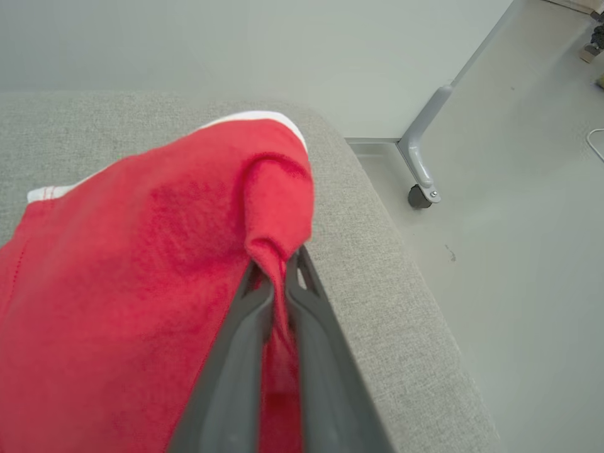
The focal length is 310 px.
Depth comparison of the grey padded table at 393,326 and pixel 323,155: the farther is pixel 323,155.
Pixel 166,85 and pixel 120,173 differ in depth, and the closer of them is pixel 120,173.
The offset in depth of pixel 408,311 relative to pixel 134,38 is -21.8 cm.
